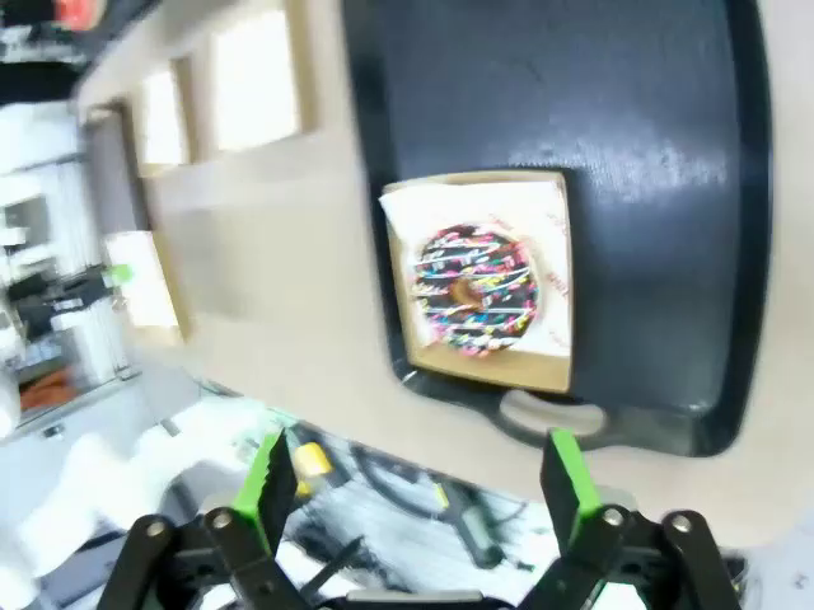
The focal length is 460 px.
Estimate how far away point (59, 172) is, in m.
3.147
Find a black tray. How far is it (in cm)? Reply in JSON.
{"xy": [634, 95], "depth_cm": 23.6}
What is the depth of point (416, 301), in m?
0.340
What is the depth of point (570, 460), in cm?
11.2
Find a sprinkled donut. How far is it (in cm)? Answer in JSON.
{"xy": [476, 291], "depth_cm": 30.6}
